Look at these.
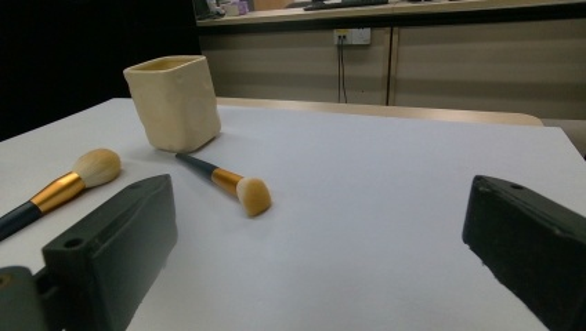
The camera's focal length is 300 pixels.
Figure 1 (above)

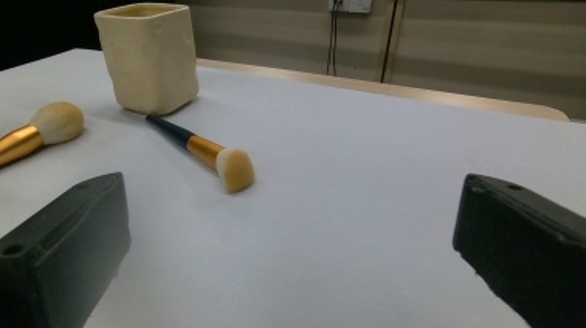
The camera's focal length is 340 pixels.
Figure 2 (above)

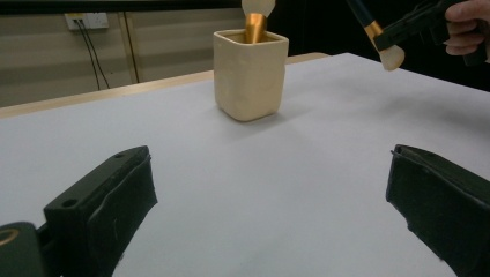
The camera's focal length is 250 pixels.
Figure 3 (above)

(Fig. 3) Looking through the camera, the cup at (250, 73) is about 31 cm away.
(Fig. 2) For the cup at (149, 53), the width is 10 cm.
